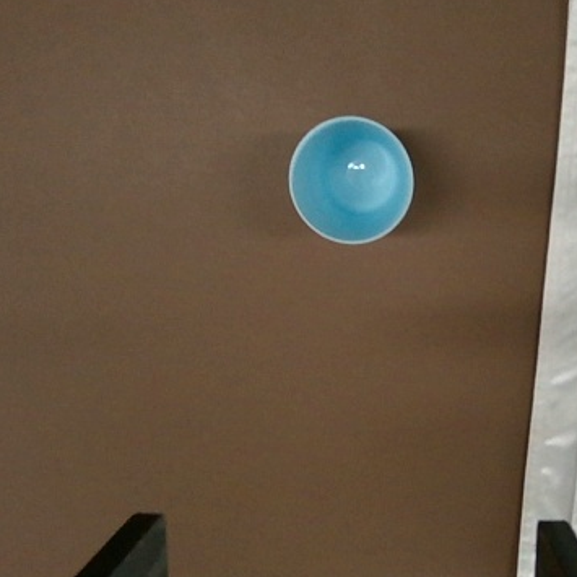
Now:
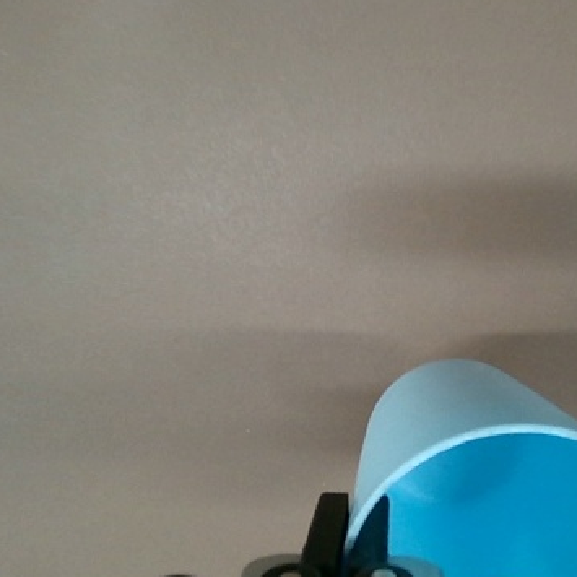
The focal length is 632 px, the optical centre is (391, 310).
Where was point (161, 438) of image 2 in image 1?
[180, 160]
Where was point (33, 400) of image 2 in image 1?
[105, 141]
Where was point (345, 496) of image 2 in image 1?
on the gripper
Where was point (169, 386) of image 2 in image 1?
[183, 128]
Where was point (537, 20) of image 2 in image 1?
out of view
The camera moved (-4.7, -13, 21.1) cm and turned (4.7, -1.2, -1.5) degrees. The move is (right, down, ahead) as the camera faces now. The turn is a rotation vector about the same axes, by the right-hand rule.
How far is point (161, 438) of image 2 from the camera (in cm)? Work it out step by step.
Same point in image 1: (180, 160)
Lens distortion: small
Corrected for the turn = (180, 160) rotated by (-4.7, 1.2, 1.5) degrees = (201, 209)
Shift in y = 209 - 438 = -229 px
Pixels from centre = 209 - 310 = -101 px
Depth = (focal length · move down - pixels from centre · move ahead) / shift = (632 · (-13) - (-101) · 21.1) / (-229) = (-8216 - (-2131.1)) / (-229) = -6084.9 / (-229) = 26.6 cm
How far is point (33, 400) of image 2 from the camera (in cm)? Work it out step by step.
Same point in image 1: (105, 141)
Lens distortion: small
Corrected for the turn = (105, 141) rotated by (-4.7, 1.2, 1.5) degrees = (130, 190)
Shift in y = 190 - 400 = -210 px
Pixels from centre = 190 - 310 = -120 px
Depth = (focal length · move down - pixels from centre · move ahead) / shift = (632 · (-13) - (-120) · 21.1) / (-210) = (-8216 - (-2532)) / (-210) = -5684 / (-210) = 27.1 cm
